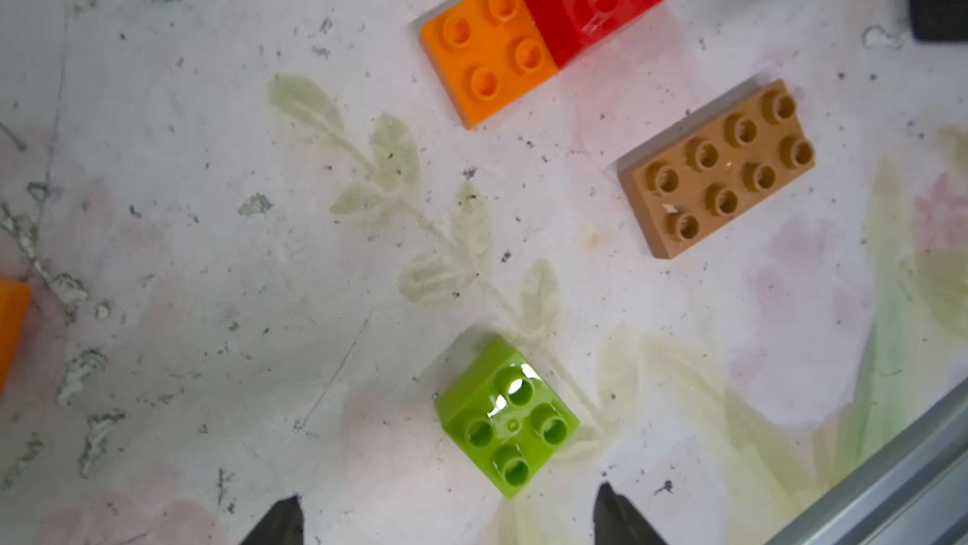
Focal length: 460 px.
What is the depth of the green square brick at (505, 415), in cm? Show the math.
Actual span ≈ 3.1 cm
Edges: (465, 455), (544, 378)
Span in the image = √((544 − 465)² + (455 − 378)²) = 110 px
Depth = focal length × actual span ÷ span in the image = 460 × 3.1 ÷ 110 = 13.0 cm
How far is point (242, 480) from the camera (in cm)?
14.7
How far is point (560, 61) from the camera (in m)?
0.142
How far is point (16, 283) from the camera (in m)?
0.127
